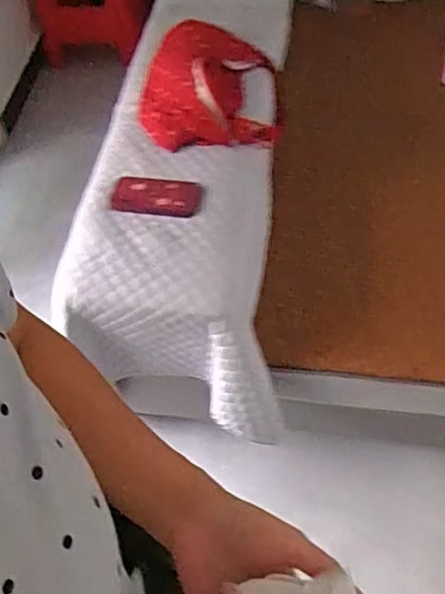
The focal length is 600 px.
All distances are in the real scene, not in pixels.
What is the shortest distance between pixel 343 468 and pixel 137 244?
687 mm

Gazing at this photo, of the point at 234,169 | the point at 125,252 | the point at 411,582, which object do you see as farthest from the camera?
the point at 411,582

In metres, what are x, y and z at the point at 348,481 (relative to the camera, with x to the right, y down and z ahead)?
(0.266, 0.391, 1.322)

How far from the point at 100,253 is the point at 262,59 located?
57.0cm

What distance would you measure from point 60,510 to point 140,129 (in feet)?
3.306

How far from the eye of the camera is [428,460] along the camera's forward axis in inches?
52.14

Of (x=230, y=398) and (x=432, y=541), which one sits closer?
(x=230, y=398)

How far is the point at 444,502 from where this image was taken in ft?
4.256

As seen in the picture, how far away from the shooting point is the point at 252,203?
1.086 metres

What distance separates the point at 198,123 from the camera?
1147mm

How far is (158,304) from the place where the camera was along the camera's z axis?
0.968 meters

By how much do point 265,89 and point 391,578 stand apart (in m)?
1.033

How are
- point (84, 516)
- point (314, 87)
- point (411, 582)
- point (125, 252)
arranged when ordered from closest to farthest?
1. point (84, 516)
2. point (125, 252)
3. point (411, 582)
4. point (314, 87)

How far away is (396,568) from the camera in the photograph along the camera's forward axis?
4.124 ft

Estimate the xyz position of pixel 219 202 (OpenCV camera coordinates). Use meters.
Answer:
(-0.007, -0.171, 1.071)

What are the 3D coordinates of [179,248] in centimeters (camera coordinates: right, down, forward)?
(-7.4, -8.3, 101.8)

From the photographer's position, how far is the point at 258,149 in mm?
1161

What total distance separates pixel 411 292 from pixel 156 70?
2.175ft

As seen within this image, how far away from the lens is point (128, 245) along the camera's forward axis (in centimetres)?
100.7

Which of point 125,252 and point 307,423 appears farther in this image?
point 307,423

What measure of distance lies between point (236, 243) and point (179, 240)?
9.9 centimetres

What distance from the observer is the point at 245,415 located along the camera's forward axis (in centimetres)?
108.1

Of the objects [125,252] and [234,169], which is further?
[234,169]
